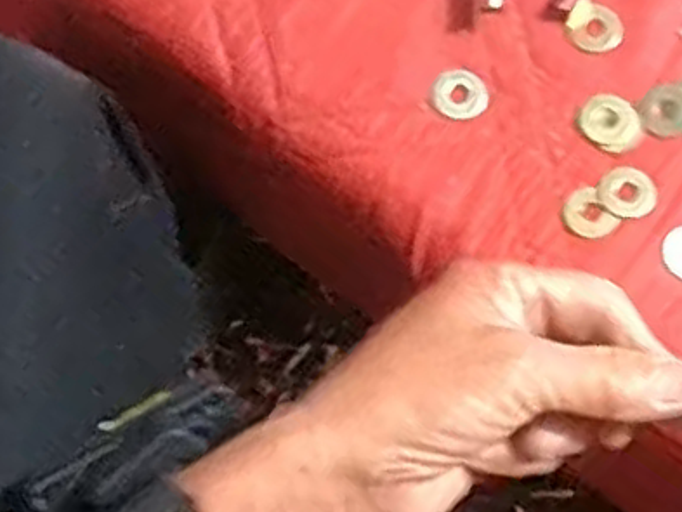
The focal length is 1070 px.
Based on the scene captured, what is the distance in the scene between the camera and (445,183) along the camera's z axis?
1.381 feet

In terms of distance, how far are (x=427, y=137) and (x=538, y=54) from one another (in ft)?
0.19

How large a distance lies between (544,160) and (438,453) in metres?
0.16

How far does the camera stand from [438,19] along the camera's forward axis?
43.7 centimetres

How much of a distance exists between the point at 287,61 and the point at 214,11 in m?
0.04

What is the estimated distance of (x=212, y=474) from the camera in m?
0.31

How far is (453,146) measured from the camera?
42.5cm

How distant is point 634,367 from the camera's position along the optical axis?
31.9 cm

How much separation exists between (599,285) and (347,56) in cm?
15.0

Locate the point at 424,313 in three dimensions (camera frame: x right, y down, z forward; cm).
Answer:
(2.6, 1.8, 32.7)

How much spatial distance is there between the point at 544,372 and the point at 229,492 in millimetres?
97

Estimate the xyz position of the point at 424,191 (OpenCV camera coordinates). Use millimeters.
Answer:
(33, -25, 420)

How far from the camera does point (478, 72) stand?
1.415 feet

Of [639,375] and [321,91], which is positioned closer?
[639,375]

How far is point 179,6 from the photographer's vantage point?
1.454 ft

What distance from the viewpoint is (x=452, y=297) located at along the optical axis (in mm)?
328

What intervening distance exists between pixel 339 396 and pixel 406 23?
18.7cm

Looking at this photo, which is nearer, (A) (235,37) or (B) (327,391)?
(B) (327,391)

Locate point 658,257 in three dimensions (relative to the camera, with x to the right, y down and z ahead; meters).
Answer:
(0.124, 0.001, 0.409)

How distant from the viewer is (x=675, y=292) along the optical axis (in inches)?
15.93

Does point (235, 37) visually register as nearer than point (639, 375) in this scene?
No
